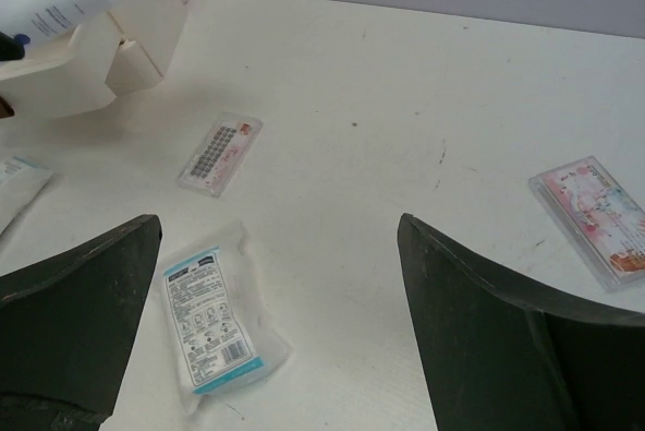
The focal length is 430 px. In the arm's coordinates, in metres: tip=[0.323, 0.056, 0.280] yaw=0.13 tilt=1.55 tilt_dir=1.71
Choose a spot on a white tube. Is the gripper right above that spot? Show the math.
White tube: pixel (43, 8)
Going straight down, the gripper lands at: (367, 388)
Gap right in the image ≈ -0.199 m
Gap up in the image ≈ 0.226 m
Image right, in the arm's axes = (cos(yaw), sin(yaw)) = (cos(0.13), sin(0.13)) = (0.992, 0.130)
Image up, in the arm's axes = (-sin(yaw), cos(yaw)) = (-0.130, 0.992)
Move = gap right * image right + gap up * image up = -0.199 * (0.992, 0.130) + 0.226 * (-0.130, 0.992) = (-0.227, 0.198) m
Goal = tip + move = (0.323, 0.056) + (-0.227, 0.198) = (0.096, 0.254) m
Length of the move = sqrt((-0.227)^2 + 0.198^2) = 0.301 m
Lined up (within 0.02 m)? 0.301 >= 0.02, so no
